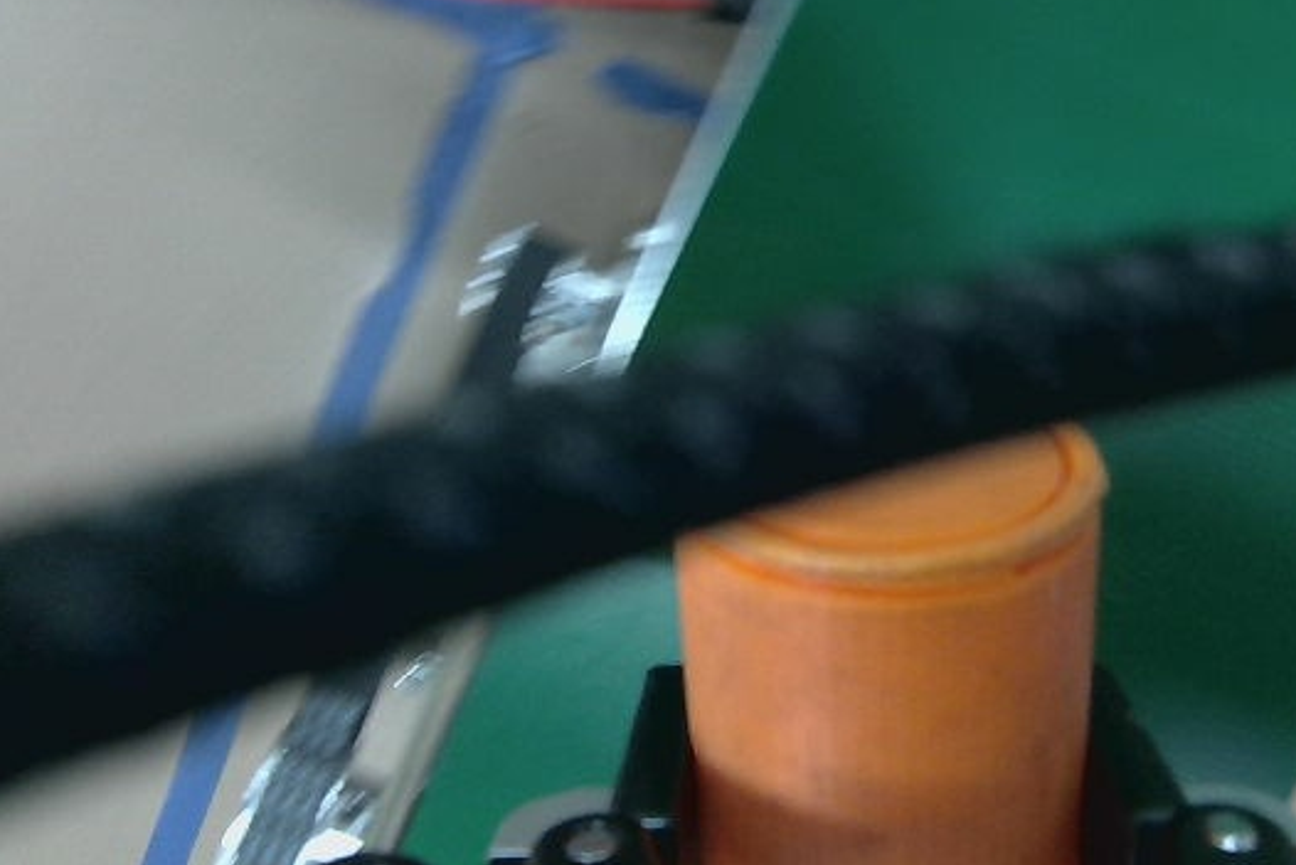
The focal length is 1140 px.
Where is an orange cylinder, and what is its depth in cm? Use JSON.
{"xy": [890, 629], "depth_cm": 11.5}
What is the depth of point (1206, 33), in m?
0.187
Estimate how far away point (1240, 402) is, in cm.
19.6
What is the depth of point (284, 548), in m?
0.116
